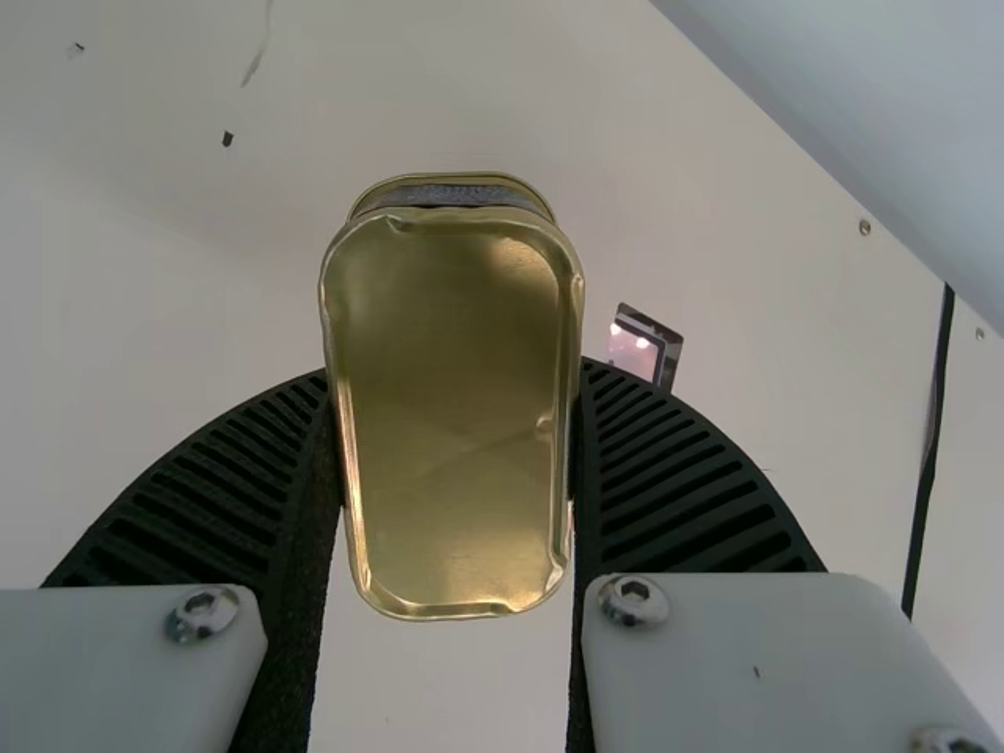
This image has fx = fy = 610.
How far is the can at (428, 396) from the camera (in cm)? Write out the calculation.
True size ≈ 4.5 cm
Edge pixels: (331, 396), (574, 396)
Size in the image = 574 − 331 = 243 px
Depth = focal length × true size ÷ size in the image = 610 × 4.5 ÷ 243 = 11.3 cm
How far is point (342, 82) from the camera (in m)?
0.294
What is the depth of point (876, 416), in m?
0.542
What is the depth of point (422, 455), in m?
0.118
